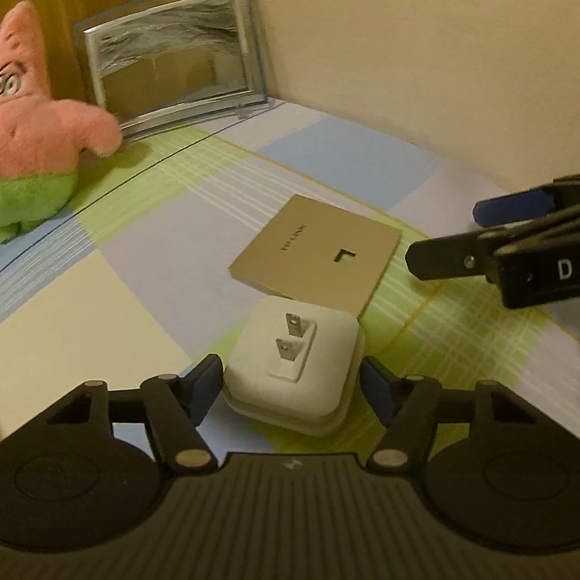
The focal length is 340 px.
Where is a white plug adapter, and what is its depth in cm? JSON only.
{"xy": [292, 367], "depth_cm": 14.3}
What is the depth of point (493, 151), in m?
0.256
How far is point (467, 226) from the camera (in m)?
0.233
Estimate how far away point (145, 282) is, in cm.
21.7
